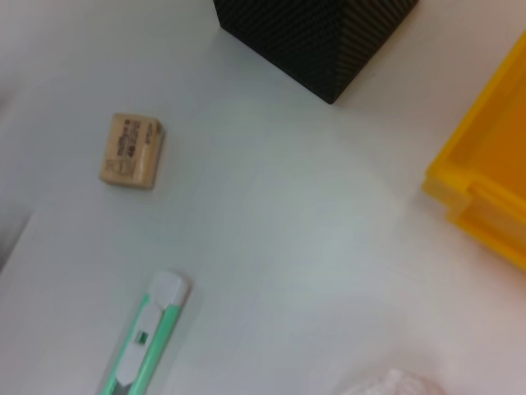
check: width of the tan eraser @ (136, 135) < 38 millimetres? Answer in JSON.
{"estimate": true}
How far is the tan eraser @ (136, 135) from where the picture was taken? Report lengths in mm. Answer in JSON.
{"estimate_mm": 226}
